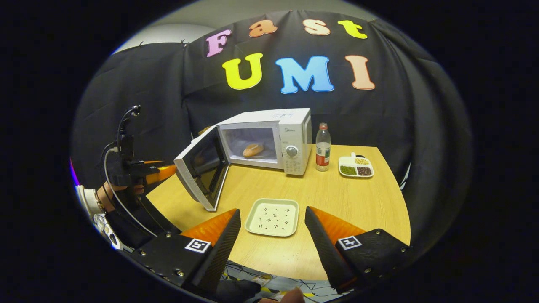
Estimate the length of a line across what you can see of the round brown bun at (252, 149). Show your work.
Actual size ~ 10.6 cm
Edges: (243, 152), (263, 147)
Apparent size = sqrt((263 - 243)**2 + (152 - 147)**2) = 21 px
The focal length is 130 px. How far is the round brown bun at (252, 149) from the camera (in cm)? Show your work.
Depth = focal length * actual size / apparent size = 130 * 10.6 / 21 = 65.6 cm
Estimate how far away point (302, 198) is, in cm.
43.7
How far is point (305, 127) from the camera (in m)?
0.480
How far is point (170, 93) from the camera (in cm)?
83.0
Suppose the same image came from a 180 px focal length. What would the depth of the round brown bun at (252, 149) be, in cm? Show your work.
Depth = focal length * actual size / apparent size = 180 * 10.6 / 21 = 90.9 cm
